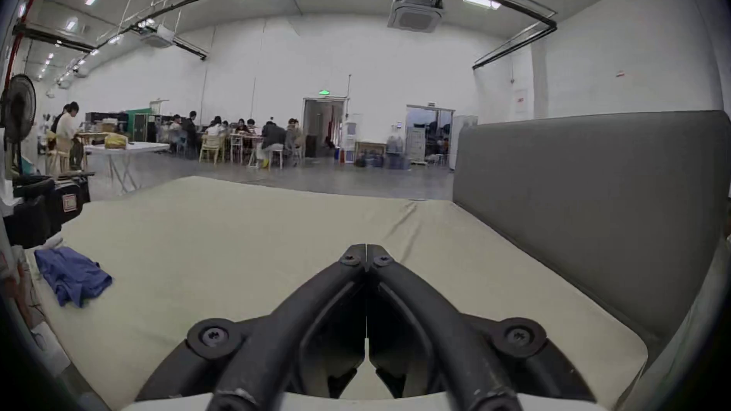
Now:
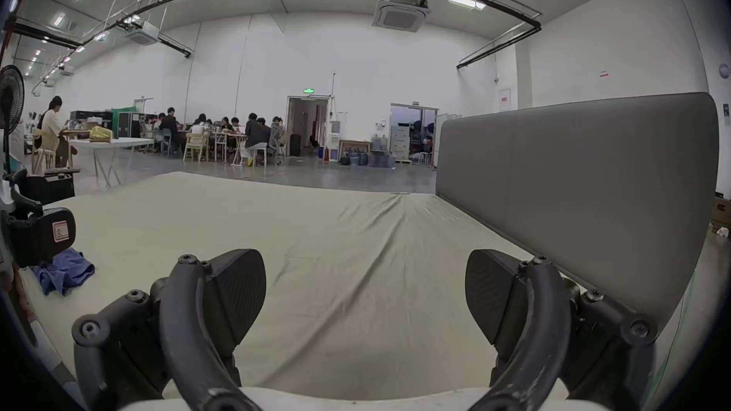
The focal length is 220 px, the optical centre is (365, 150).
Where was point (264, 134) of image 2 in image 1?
[280, 136]
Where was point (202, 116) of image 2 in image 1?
[218, 117]
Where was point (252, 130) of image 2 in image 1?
[269, 132]
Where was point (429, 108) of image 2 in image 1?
[445, 109]
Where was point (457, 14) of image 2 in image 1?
[473, 13]
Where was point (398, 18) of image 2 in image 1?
[414, 19]
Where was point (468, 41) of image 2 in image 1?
[484, 40]
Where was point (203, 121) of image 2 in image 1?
[219, 123]
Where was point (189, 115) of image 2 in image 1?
[205, 117]
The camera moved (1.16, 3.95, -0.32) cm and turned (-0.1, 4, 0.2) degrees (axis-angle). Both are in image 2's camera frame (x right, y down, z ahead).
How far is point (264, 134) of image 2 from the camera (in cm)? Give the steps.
In image 1: (280, 136)
Lens distortion: small
With the camera's turn undone = (280, 136) rotated by (0.1, -4, -0.2) degrees = (262, 136)
Parallax in x = 262 - 264 = -2 px, too small to triangulate
Depth ≈ 482.9 cm
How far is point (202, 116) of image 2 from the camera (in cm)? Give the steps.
In image 1: (218, 117)
Lens distortion: too large to triangulate
Depth ≈ 458.4 cm
